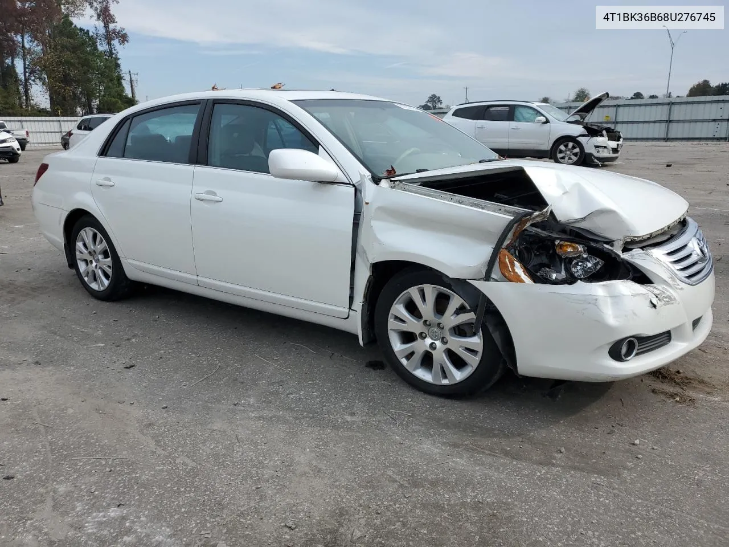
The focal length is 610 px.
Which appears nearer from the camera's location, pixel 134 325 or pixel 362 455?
pixel 362 455

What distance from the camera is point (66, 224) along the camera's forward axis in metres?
5.21

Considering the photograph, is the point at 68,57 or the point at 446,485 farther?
the point at 68,57

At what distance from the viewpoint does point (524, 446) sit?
114 inches

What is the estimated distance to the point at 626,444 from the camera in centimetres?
290

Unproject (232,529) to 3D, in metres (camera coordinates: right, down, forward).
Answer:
(-0.51, 0.99, 2.36)

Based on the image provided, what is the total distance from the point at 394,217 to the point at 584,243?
98cm

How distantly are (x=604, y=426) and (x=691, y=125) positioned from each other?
3561cm

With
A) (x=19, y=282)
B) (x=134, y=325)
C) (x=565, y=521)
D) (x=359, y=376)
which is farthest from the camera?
(x=19, y=282)

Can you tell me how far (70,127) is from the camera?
39156 mm

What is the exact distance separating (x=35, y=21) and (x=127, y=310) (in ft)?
176

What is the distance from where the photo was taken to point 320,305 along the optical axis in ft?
12.0

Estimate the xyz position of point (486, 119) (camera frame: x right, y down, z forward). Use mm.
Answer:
(3259, -4129, 16281)

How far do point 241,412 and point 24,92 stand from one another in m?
58.5

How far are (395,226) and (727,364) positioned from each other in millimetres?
2241

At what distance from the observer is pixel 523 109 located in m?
16.0

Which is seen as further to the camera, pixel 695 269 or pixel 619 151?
pixel 619 151

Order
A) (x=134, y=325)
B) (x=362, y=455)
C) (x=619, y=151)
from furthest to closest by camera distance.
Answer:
1. (x=619, y=151)
2. (x=134, y=325)
3. (x=362, y=455)

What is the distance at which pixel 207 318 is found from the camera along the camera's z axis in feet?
15.6

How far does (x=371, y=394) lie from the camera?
3459 mm

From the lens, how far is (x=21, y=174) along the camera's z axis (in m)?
16.5

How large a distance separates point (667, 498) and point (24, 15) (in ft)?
188

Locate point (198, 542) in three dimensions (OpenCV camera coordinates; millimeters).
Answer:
(-626, 1014, 2289)
